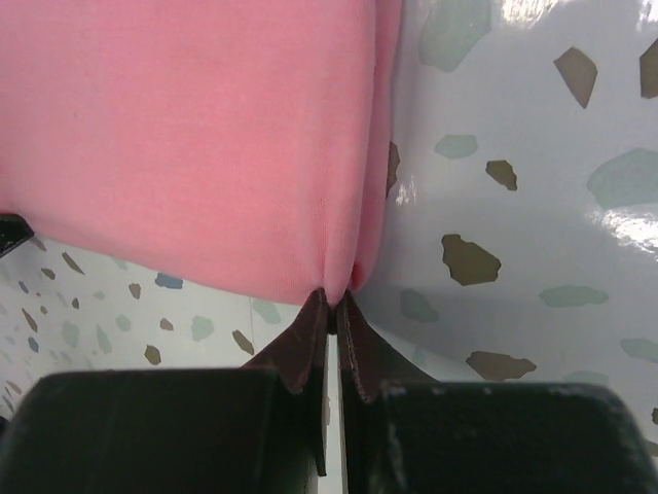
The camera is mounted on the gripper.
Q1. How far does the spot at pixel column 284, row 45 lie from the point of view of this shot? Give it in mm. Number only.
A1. 116

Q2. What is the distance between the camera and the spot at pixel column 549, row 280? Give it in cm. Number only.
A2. 11.6

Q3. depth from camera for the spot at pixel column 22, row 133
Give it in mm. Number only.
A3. 185

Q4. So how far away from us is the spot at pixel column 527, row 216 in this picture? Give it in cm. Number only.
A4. 11.2

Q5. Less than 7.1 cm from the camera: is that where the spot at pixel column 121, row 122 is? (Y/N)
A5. N

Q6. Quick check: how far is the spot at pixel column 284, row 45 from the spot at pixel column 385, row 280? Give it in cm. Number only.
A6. 8.0

